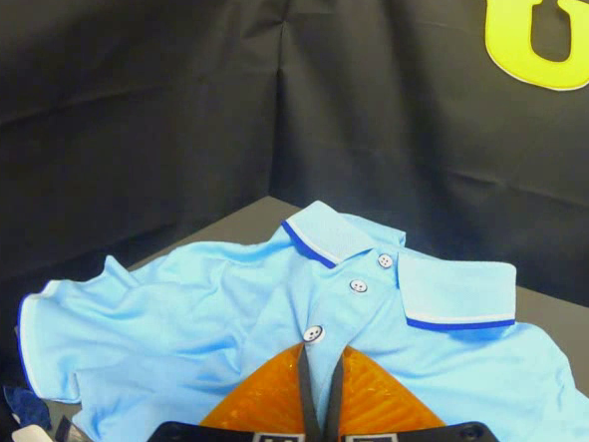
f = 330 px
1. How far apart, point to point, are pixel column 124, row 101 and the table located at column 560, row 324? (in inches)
29.6 in
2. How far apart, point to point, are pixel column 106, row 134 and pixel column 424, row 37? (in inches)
29.1 in
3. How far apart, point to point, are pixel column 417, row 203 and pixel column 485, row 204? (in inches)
7.1 in
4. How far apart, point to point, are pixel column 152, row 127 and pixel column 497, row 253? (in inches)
34.5 in
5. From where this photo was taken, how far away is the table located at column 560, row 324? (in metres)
0.197 m
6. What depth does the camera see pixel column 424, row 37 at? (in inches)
24.1 in
